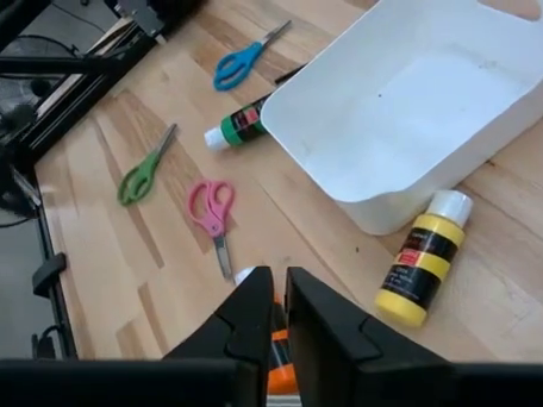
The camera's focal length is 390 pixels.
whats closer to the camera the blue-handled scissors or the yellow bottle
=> yellow bottle
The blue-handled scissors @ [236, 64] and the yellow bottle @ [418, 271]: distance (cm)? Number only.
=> 35.7
